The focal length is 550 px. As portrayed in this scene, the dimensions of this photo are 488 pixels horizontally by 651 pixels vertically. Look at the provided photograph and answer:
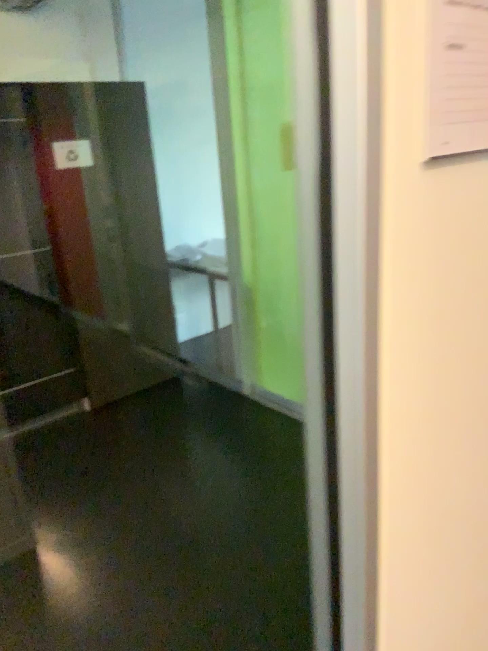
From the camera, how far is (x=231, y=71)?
286 centimetres

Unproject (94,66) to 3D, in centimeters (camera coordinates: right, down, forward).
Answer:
(-97, -165, 358)

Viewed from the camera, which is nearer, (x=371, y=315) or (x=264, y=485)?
(x=371, y=315)

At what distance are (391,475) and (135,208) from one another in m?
2.90

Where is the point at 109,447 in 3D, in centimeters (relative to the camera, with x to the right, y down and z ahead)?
(-73, 70, 297)

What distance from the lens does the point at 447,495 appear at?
804 mm

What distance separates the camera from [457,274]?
2.27 ft

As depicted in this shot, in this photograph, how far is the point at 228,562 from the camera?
6.90 ft

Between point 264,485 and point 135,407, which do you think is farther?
point 135,407

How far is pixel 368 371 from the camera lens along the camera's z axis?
599mm

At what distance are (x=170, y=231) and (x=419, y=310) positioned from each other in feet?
12.3

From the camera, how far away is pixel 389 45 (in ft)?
1.72

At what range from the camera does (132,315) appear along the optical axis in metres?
3.47

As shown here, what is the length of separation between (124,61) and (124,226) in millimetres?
1313

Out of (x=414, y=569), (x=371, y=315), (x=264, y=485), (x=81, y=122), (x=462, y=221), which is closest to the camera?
(x=371, y=315)

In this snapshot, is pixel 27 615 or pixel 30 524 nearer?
pixel 27 615

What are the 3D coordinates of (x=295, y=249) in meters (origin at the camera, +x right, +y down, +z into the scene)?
(0.26, -0.35, 2.75)

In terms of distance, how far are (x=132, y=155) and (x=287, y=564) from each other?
2388mm

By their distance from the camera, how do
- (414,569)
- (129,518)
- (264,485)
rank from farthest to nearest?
(264,485)
(129,518)
(414,569)

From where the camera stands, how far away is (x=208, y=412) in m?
3.29

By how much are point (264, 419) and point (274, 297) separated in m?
0.71

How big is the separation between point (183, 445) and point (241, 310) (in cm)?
90

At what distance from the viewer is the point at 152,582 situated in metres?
2.03
